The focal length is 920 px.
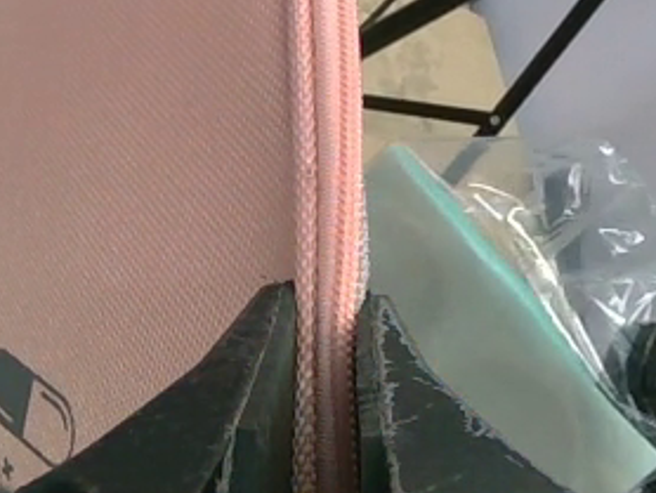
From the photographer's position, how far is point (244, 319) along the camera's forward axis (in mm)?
128

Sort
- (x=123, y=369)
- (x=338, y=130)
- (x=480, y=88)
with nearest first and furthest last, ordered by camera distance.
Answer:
(x=338, y=130)
(x=123, y=369)
(x=480, y=88)

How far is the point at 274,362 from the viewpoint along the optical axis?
0.370 ft

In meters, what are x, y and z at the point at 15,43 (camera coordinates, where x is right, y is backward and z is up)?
(-0.074, -0.218, 0.048)

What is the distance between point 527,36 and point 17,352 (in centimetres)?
88.8

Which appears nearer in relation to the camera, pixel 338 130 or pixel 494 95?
pixel 338 130

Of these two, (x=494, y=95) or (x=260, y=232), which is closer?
(x=260, y=232)

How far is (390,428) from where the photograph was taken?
0.090 metres

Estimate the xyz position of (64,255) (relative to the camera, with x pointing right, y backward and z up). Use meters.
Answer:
(-0.053, -0.190, -0.001)

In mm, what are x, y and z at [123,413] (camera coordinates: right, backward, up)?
(-37, -172, -30)

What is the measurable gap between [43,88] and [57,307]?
0.051 m

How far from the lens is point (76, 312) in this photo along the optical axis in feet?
0.604

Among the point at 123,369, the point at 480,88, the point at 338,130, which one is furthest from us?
the point at 480,88

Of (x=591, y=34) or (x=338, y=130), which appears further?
(x=591, y=34)

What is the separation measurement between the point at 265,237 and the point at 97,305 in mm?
47

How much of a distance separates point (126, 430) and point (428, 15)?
541mm

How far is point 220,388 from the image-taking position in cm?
10.2

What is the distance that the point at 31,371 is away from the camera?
0.632 ft

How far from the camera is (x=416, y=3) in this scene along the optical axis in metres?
0.599

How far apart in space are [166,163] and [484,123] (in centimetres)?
46.2

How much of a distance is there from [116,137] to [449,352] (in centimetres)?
8.2

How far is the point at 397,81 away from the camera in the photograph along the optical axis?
0.817m

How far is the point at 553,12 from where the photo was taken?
97.7 centimetres
